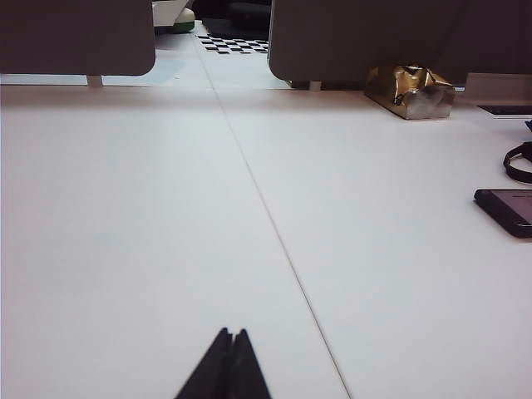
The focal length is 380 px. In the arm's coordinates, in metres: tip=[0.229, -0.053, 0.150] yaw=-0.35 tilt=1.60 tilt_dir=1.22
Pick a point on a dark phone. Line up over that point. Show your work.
Dark phone: at (507, 210)
Where the gripper would land: below the image
Error right in the image ≈ 0.266 m
Error up in the image ≈ 0.282 m
Image right, in the arm's axes = (cos(yaw), sin(yaw)) = (cos(-0.35), sin(-0.35)) = (0.939, -0.343)
Image up, in the arm's axes = (-sin(yaw), cos(yaw)) = (0.343, 0.939)
Move = error right × image right + error up × image up = 0.266 × (0.939, -0.343) + 0.282 × (0.343, 0.939) = (0.346, 0.174) m
Goal = tip + move = (0.229, -0.053) + (0.346, 0.174) = (0.575, 0.121) m
Length of the move = √(0.346² + 0.174²) = 0.387 m
Lined up already (within 0.02 m)? 0.387 ≥ 0.02, so no
